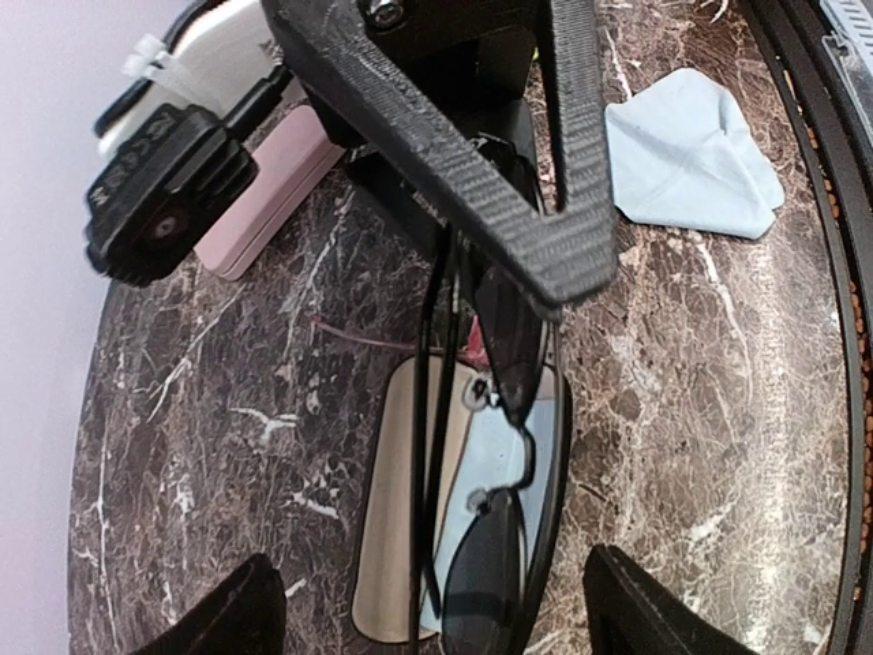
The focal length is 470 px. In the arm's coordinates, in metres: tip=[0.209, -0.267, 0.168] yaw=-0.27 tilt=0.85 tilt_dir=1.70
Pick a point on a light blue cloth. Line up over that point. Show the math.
Light blue cloth: at (689, 164)
Spot straight below the gripper: (537, 532)
Offset right in the image ≈ 0.107 m
Offset up in the image ≈ 0.189 m
Image right, in the arm's axes = (cos(yaw), sin(yaw)) = (cos(-0.27), sin(-0.27)) = (0.964, -0.267)
Image up, in the arm's axes = (-sin(yaw), cos(yaw)) = (0.267, 0.964)
Move = offset right × image right + offset up × image up = 0.107 × (0.964, -0.267) + 0.189 × (0.267, 0.964) = (0.154, 0.154) m
New position = tip + move = (0.209, -0.267) + (0.154, 0.154) = (0.363, -0.113) m
Length of the move = √(0.154² + 0.154²) = 0.218 m
Lined up before the move (within 0.02 m)? 0.218 ≥ 0.02, so no
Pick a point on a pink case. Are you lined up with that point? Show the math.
Pink case: at (295, 156)
Spot straight below the gripper: (537, 532)
Offset right in the image ≈ -0.171 m
Offset up in the image ≈ 0.274 m
Image right, in the arm's axes = (cos(yaw), sin(yaw)) = (cos(-0.27), sin(-0.27)) = (0.964, -0.267)
Image up, in the arm's axes = (-sin(yaw), cos(yaw)) = (0.267, 0.964)
Move = offset right × image right + offset up × image up = -0.171 × (0.964, -0.267) + 0.274 × (0.267, 0.964) = (-0.092, 0.310) m
New position = tip + move = (0.209, -0.267) + (-0.092, 0.310) = (0.117, 0.043) m
Length of the move = √((-0.092)² + 0.310²) = 0.323 m
Lined up (within 0.02 m)? 0.323 ≥ 0.02, so no
